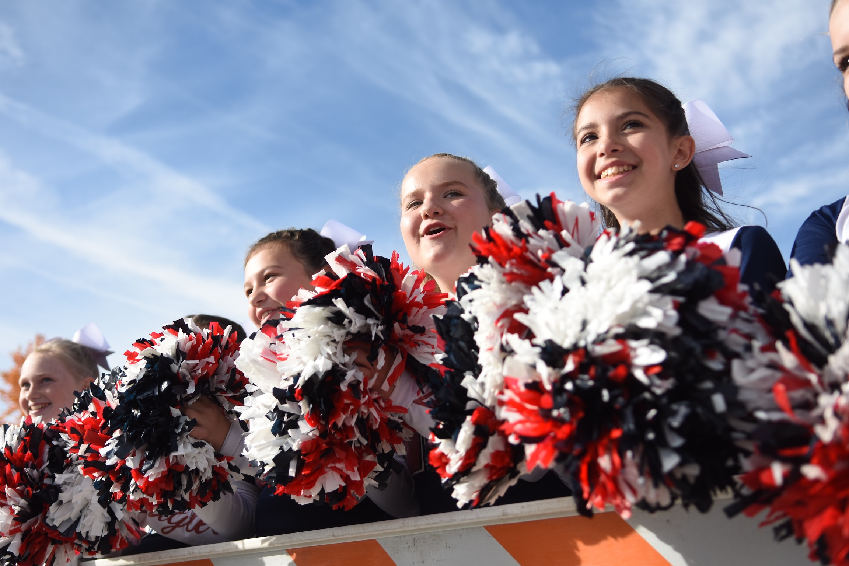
1. Quick one: depth of the young girl in background near [446, 258], in meters? Round it. Digits only.
1.4
2. What distance separates the white hair bow near [710, 143] from the camera, in meters? Round it. Digits only.
1.4
